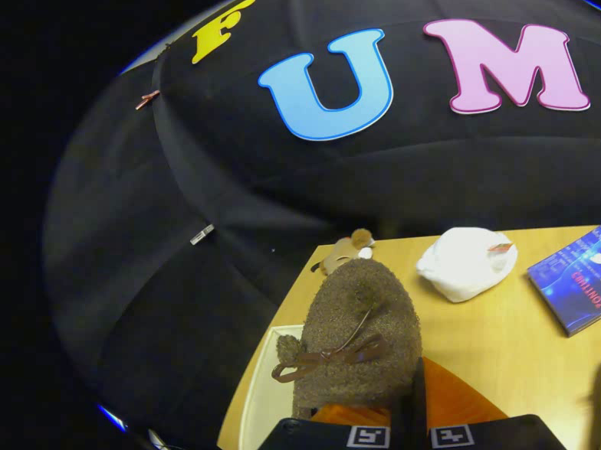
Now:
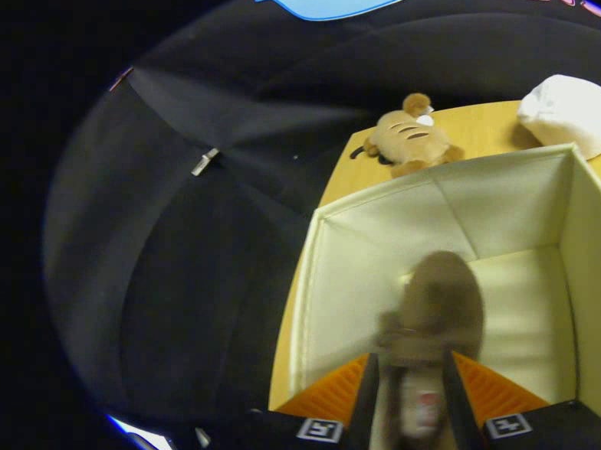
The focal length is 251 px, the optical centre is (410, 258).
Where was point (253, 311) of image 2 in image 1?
[216, 365]
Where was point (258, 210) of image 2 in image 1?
[236, 286]
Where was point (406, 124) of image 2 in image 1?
[348, 258]
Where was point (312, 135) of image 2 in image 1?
[287, 235]
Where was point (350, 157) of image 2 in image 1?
[311, 269]
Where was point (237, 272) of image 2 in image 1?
[210, 331]
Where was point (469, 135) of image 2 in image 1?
[393, 267]
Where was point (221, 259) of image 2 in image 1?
[200, 318]
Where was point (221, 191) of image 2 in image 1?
[209, 263]
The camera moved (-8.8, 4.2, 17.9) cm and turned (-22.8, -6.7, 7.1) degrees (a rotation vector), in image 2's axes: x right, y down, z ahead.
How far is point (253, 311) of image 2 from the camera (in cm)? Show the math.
In image 1: (216, 365)
Lens distortion: too large to triangulate
Depth ≈ 62.9 cm
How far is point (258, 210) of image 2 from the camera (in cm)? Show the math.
In image 1: (236, 286)
Lens distortion: too large to triangulate
Depth ≈ 65.8 cm
